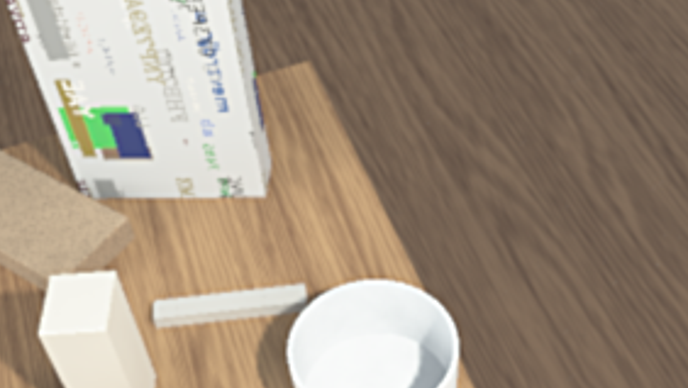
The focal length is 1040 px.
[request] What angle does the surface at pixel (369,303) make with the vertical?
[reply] 1 deg
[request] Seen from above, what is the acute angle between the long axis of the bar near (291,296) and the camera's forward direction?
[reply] 90 deg
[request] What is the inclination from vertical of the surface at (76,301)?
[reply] 90 deg
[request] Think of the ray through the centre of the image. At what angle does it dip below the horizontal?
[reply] 46 deg
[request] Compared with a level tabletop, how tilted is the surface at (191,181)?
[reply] 90 deg
